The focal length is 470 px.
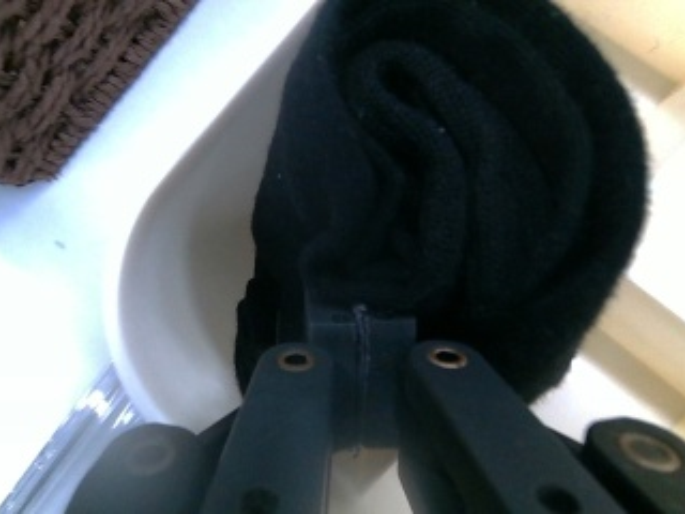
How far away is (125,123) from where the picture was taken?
15.1cm

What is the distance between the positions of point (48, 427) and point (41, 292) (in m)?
0.046

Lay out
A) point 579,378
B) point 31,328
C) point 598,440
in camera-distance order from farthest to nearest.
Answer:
1. point 31,328
2. point 579,378
3. point 598,440

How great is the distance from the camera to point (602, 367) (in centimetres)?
13.0

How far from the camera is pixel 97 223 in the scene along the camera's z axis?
0.151m

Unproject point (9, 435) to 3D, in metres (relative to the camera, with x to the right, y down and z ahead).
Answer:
(-0.114, 0.062, 0.150)

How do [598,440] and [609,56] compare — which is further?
[609,56]

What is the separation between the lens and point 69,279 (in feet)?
0.494

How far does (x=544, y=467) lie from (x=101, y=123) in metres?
0.160

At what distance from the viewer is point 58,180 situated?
0.153 m

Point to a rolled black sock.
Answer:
(478, 183)

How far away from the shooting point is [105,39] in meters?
0.132

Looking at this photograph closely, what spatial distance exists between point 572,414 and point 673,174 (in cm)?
6.9

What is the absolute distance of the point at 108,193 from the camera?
5.93 inches

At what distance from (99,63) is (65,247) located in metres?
0.062

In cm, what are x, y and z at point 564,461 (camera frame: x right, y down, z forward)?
(2.4, 2.2, 5.2)

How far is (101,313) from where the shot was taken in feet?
0.487

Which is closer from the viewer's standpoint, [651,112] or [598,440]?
[598,440]
